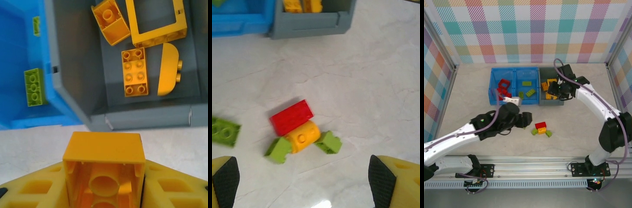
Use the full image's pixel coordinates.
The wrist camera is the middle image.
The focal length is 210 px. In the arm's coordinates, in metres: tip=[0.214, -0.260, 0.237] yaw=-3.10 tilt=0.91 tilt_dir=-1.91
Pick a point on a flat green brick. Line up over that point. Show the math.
Flat green brick: at (213, 128)
Spot straight below the gripper: (232, 168)
Error right in the picture: about -0.031 m
Error up in the picture: about 0.047 m
Picture right, in the arm's axes = (cos(yaw), sin(yaw)) = (cos(-3.10), sin(-3.10)) = (-0.999, -0.042)
Picture up, in the arm's axes = (-sin(yaw), cos(yaw)) = (0.042, -0.999)
Move = error right * picture right + error up * picture up = -0.031 * (-0.999, -0.042) + 0.047 * (0.042, -0.999) = (0.033, -0.046) m
Goal = tip + move = (0.214, -0.260) + (0.033, -0.046) = (0.247, -0.306) m
Distance to move = sqrt(0.033^2 + (-0.046)^2) = 0.057 m
Already lined up (within 0.02 m)? 0.057 >= 0.02, so no
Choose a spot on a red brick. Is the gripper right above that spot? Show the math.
Red brick: at (292, 116)
Spot straight below the gripper: (232, 168)
Error right in the picture: about 0.077 m
Error up in the picture: about 0.074 m
Picture right, in the arm's axes = (cos(yaw), sin(yaw)) = (cos(-3.10), sin(-3.10)) = (-0.999, -0.042)
Picture up, in the arm's axes = (-sin(yaw), cos(yaw)) = (0.042, -0.999)
Move = error right * picture right + error up * picture up = 0.077 * (-0.999, -0.042) + 0.074 * (0.042, -0.999) = (-0.074, -0.077) m
Goal = tip + move = (0.214, -0.260) + (-0.074, -0.077) = (0.140, -0.337) m
Distance to move = sqrt((-0.074)^2 + (-0.077)^2) = 0.107 m
Lined up (within 0.02 m)? 0.107 >= 0.02, so no
